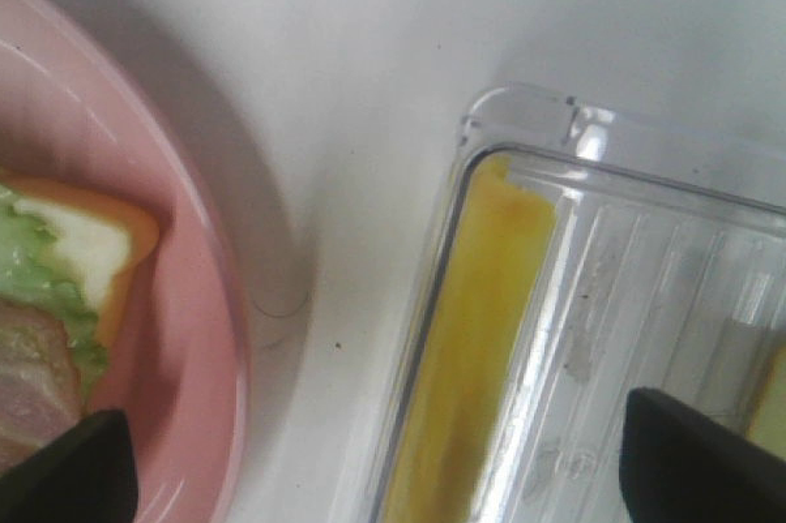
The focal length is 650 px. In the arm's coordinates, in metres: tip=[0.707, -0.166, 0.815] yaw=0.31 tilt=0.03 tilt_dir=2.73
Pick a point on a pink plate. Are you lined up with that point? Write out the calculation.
Pink plate: pixel (42, 103)
Where the gripper would land: (368, 302)
Gap right in the picture ≈ -0.083 m
Gap up in the picture ≈ 0.054 m
Picture right, in the arm's axes = (cos(yaw), sin(yaw)) = (cos(0.31), sin(0.31)) = (0.952, 0.305)
Picture up, in the arm's axes = (-sin(yaw), cos(yaw)) = (-0.305, 0.952)
Move = gap right × picture right + gap up × picture up = -0.083 × (0.952, 0.305) + 0.054 × (-0.305, 0.952) = (-0.095, 0.026) m
New position = tip + move = (0.707, -0.166) + (-0.095, 0.026) = (0.612, -0.140) m
Length of the move = √((-0.095)² + 0.026²) = 0.098 m
Lined up (within 0.02 m)? 0.098 ≥ 0.02, so no
